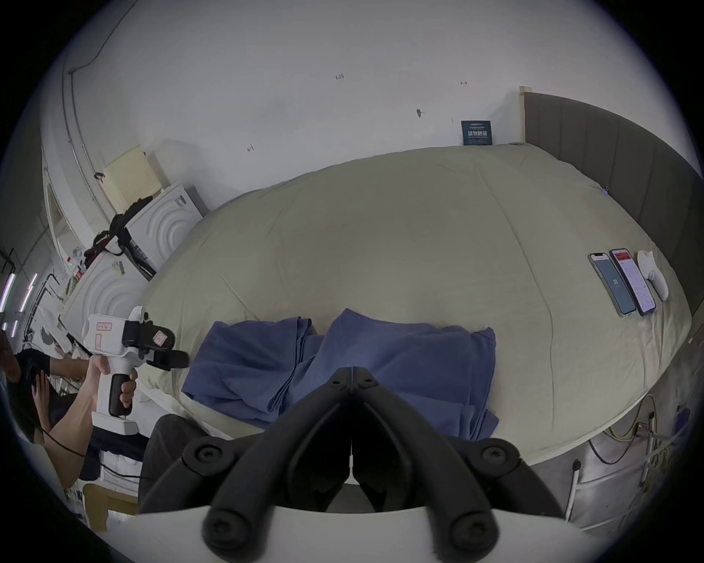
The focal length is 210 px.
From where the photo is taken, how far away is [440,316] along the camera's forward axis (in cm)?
26.6

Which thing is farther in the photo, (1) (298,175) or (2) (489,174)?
(1) (298,175)

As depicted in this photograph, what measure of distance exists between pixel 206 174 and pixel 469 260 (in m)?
1.69

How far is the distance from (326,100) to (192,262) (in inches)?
39.82

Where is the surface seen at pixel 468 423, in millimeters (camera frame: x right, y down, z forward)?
(115, 139, 153)

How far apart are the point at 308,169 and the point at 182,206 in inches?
37.57

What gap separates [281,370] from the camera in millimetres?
257

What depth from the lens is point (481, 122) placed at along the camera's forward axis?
29.64 inches

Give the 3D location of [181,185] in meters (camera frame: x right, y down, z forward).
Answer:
(-1.245, -0.704, 1.070)

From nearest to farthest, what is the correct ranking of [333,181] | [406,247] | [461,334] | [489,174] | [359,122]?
[461,334] < [406,247] < [489,174] < [333,181] < [359,122]

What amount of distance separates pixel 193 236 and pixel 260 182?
55.6 centimetres

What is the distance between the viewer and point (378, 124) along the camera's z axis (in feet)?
2.90

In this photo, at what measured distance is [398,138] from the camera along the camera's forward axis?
0.92 m

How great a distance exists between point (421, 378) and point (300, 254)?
359mm

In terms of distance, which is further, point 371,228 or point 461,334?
point 371,228

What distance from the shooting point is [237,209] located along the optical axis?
928 millimetres

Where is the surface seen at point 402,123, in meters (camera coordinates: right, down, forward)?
(0.262, -0.824, 0.861)

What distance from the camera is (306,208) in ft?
2.07

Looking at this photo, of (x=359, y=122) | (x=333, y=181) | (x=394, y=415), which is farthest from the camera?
(x=359, y=122)

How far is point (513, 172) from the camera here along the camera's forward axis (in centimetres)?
47.4

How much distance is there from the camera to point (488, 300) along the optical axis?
0.26 metres

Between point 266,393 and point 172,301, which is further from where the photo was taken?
point 172,301

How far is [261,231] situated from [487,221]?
0.62 metres
